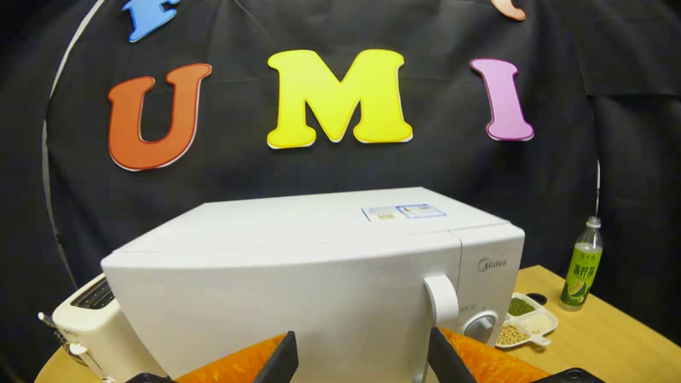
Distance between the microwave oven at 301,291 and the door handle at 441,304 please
109 mm.
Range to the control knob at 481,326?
204 mm.
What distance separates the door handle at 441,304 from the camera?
178 mm.
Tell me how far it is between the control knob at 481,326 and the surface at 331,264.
162 mm.
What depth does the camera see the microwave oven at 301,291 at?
195 mm.
